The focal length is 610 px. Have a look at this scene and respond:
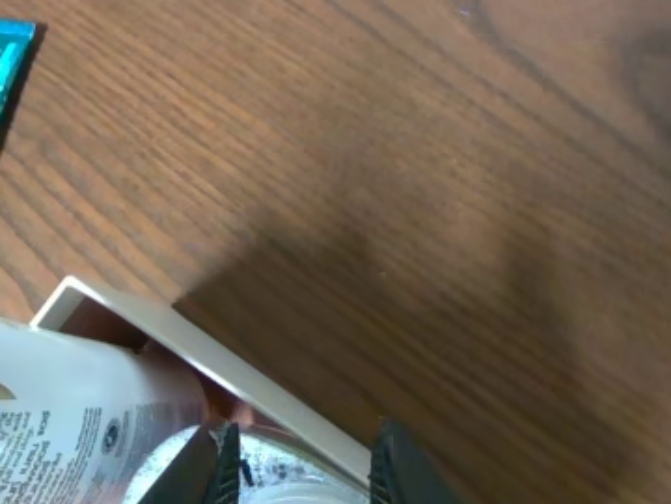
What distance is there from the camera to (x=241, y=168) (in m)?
0.268

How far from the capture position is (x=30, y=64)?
0.282 metres

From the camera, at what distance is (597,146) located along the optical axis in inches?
10.36

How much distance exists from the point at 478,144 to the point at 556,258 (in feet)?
0.191

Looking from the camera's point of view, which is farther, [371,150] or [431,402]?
[371,150]

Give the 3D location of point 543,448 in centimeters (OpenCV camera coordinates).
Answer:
(8.0, 7.7, 24.1)

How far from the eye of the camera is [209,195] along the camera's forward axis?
26.6 centimetres

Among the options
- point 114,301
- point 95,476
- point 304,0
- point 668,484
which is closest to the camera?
point 95,476

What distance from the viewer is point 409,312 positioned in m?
0.252

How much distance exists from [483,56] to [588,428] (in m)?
0.162

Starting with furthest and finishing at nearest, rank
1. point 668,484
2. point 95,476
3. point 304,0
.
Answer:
point 304,0
point 668,484
point 95,476

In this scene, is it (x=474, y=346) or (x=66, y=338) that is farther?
(x=474, y=346)

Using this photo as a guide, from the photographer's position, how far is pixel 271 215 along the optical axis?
263mm

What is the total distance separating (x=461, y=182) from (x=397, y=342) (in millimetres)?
74

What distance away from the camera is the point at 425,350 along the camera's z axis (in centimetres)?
24.9

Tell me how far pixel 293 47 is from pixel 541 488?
0.700ft

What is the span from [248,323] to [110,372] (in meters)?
0.110

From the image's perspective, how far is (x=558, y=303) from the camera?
0.824 ft

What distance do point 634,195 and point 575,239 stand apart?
3.2 cm

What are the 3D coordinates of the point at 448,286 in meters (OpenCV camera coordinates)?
(0.046, 0.014, 0.254)

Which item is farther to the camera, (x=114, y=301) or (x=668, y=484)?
(x=668, y=484)

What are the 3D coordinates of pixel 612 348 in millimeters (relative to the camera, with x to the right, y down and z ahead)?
(110, 38, 247)

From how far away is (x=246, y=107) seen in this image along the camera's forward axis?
27.3 centimetres
